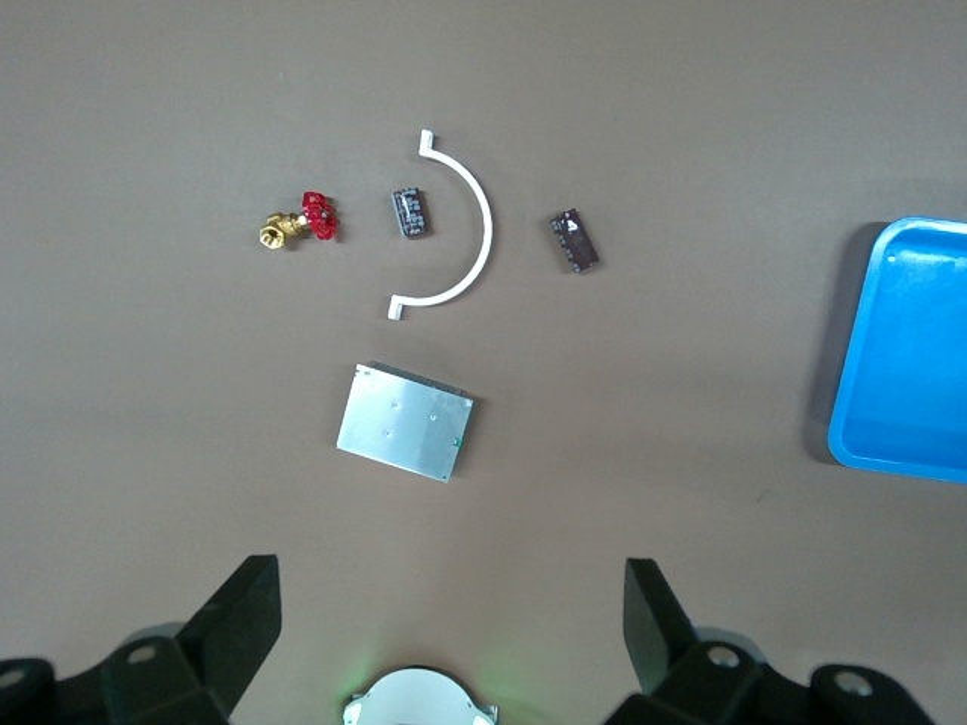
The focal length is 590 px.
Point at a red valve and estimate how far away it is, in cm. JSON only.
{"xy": [321, 215], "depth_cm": 59.7}
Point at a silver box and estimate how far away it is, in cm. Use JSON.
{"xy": [404, 422], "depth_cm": 63.6}
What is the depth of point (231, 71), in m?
0.617
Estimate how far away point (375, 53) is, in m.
0.605
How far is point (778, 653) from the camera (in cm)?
69.4
